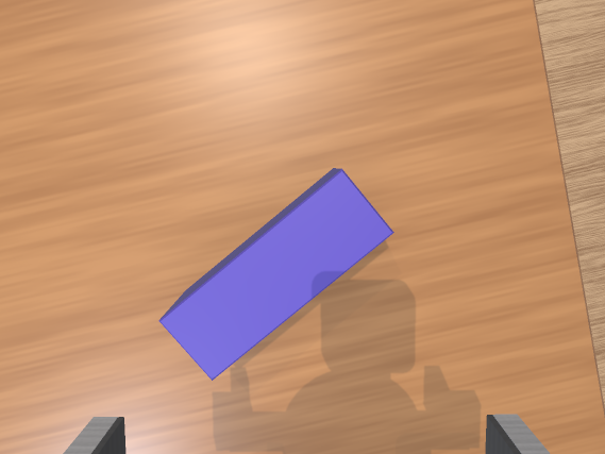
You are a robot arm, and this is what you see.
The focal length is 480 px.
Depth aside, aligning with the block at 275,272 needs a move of 1 centimeter left and 2 centimeters up.
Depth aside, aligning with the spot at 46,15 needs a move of 13 centimeters left and 14 centimeters up.
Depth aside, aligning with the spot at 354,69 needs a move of 2 centimeters right and 11 centimeters up.
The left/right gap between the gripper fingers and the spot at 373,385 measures 4 centimeters right.
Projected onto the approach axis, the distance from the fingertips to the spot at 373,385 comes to 14 centimeters.
